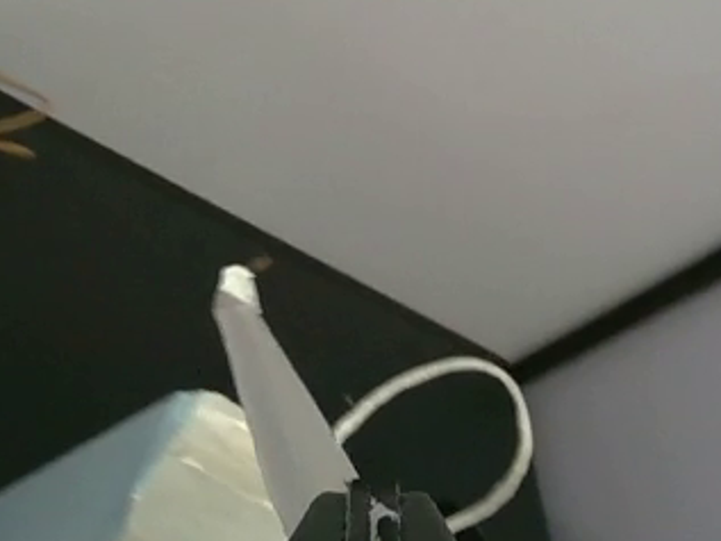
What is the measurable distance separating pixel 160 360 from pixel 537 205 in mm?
439

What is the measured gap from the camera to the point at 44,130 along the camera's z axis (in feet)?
2.537

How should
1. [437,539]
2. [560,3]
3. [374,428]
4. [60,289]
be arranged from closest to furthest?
[437,539]
[60,289]
[560,3]
[374,428]

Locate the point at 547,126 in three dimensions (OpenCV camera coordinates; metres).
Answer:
(0.181, -0.141, 0.861)

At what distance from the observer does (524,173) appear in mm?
913

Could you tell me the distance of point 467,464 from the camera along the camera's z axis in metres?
0.981

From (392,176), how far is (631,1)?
284 mm

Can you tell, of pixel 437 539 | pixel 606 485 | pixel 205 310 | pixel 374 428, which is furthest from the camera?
pixel 606 485

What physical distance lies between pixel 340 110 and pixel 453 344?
38.2 centimetres

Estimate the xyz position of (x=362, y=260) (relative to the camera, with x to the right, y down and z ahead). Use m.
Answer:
(0.003, -0.013, 1.004)

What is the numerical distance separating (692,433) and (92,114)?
2.369 feet

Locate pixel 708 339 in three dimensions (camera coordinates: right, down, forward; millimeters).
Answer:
(403, 80, 1033)

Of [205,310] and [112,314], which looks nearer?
[112,314]

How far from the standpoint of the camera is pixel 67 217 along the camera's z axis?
2.436 ft

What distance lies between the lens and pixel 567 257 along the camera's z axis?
1.034m

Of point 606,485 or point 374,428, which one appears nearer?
point 374,428

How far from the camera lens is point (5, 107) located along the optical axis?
75.7cm

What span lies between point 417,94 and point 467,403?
39.5cm

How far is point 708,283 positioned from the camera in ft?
3.437

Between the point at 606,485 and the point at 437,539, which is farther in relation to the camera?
the point at 606,485

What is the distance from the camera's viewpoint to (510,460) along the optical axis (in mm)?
1045

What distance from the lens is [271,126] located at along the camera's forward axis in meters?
0.835

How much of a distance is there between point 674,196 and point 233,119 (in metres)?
0.481
